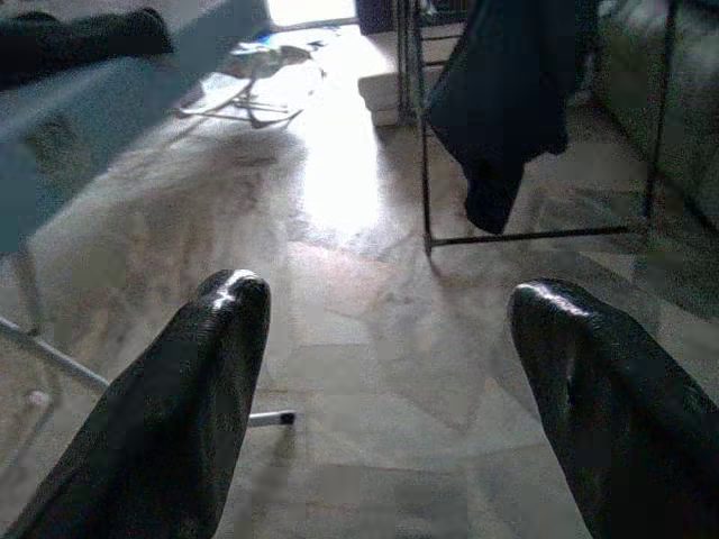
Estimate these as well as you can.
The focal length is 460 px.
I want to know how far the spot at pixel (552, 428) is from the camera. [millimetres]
83
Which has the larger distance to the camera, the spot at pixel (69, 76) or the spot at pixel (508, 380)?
spot at pixel (508, 380)
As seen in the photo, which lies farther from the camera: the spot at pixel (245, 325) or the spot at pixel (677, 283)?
spot at pixel (677, 283)
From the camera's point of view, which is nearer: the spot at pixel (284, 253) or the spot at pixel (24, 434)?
spot at pixel (24, 434)
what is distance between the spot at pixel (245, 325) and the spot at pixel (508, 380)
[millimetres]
883
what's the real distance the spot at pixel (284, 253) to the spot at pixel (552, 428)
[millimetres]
1180
